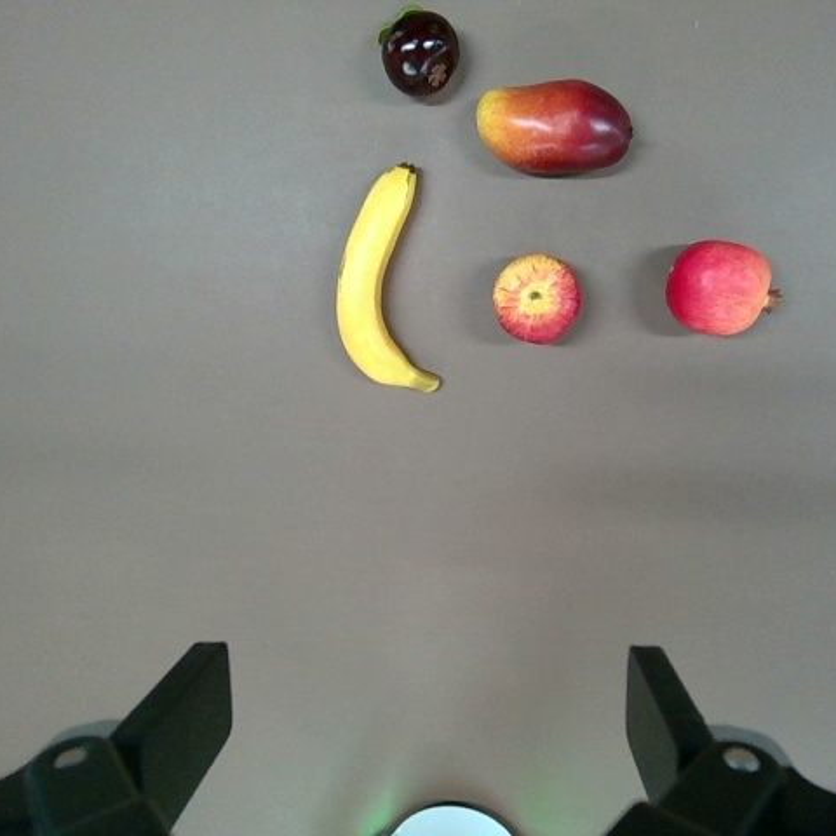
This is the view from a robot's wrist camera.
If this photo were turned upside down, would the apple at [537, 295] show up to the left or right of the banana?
Left.
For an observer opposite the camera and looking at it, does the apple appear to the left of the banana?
Yes.
